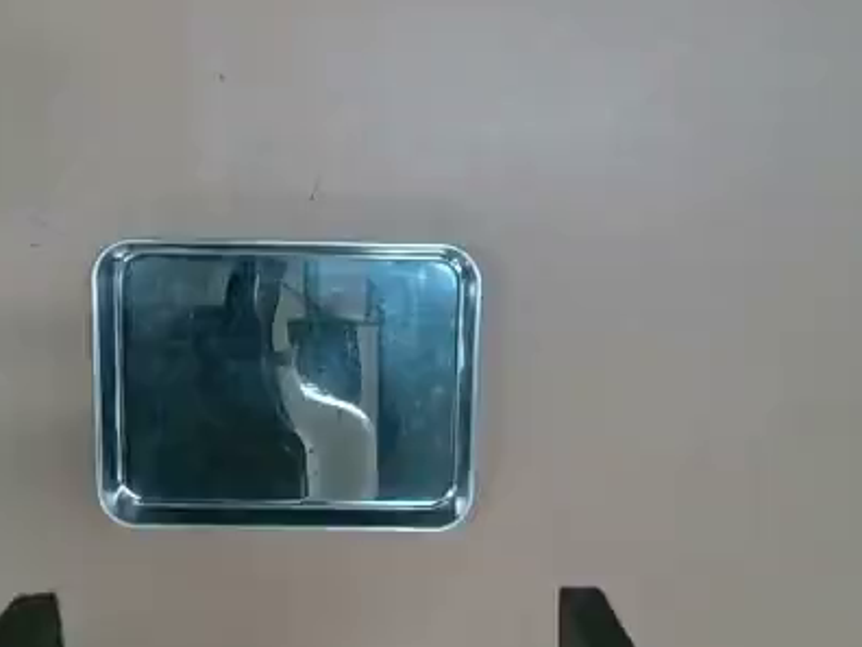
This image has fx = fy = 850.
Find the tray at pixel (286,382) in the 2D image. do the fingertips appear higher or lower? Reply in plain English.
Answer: In the 2D image, the fingertips appear lower than the tray at pixel (286,382).
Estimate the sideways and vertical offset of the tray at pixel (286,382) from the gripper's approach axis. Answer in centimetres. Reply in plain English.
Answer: Shift 4.8 cm left and 5.4 cm down.
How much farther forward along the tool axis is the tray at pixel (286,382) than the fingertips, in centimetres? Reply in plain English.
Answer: About 43.5 cm, forward only.
